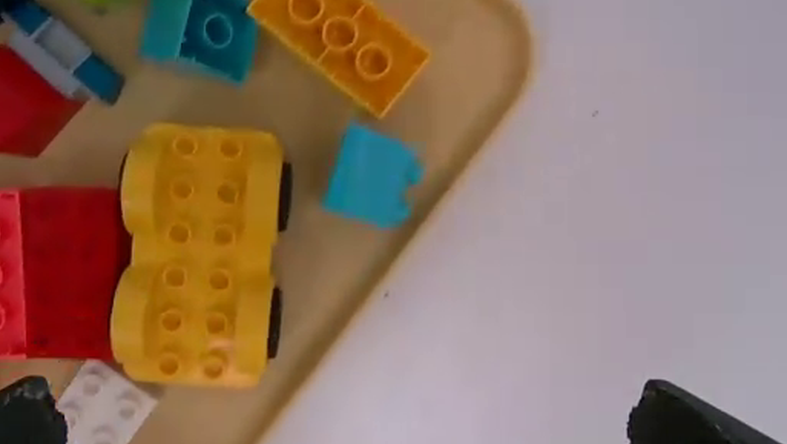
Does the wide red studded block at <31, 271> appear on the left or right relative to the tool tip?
left
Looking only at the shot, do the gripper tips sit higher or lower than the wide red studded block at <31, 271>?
Lower
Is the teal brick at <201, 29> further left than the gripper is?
Yes
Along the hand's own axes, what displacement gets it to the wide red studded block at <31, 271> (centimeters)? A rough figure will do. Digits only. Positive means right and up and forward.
-12, -5, 12
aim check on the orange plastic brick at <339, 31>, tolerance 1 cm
No
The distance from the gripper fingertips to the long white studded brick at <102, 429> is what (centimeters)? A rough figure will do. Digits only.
18
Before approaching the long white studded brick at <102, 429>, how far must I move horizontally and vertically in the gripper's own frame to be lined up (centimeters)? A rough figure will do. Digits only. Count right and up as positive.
-9, -11
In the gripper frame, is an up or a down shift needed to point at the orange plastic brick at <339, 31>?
up
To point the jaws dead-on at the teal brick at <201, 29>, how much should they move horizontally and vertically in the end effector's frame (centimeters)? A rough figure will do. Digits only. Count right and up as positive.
-5, 3
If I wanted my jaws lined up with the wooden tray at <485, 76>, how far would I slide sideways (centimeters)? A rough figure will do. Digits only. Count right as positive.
6
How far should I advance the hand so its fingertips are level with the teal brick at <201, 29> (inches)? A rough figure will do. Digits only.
6
